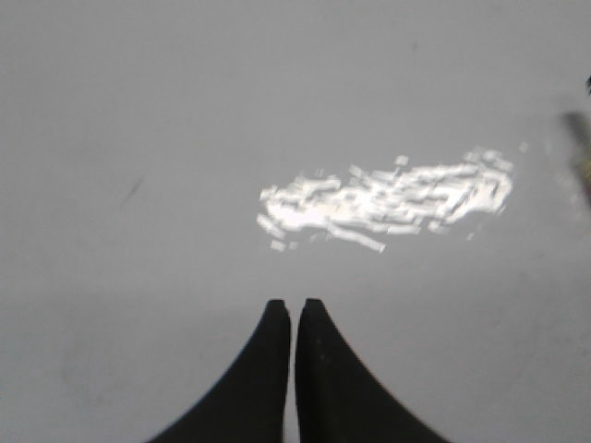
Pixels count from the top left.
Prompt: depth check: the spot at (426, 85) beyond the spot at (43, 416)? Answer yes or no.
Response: yes

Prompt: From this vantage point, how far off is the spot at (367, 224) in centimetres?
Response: roughly 21.0 centimeters

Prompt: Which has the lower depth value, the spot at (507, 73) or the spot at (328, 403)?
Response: the spot at (328, 403)

